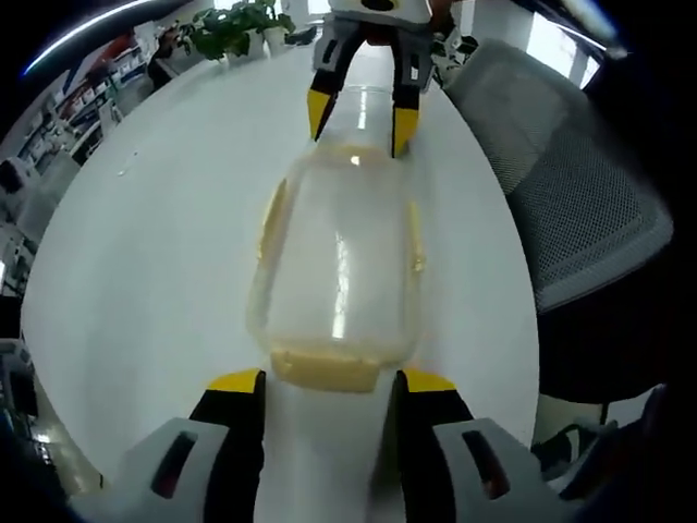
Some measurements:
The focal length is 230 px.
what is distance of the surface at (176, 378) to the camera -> about 0.126m
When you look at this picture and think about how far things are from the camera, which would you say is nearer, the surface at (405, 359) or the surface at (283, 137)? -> the surface at (405, 359)
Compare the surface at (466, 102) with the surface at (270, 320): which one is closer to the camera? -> the surface at (270, 320)
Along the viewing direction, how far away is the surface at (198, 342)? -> about 0.139m
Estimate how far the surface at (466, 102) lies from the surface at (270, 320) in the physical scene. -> about 0.460m
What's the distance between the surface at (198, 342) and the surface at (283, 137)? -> about 0.234m
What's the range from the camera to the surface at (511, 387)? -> about 0.116m
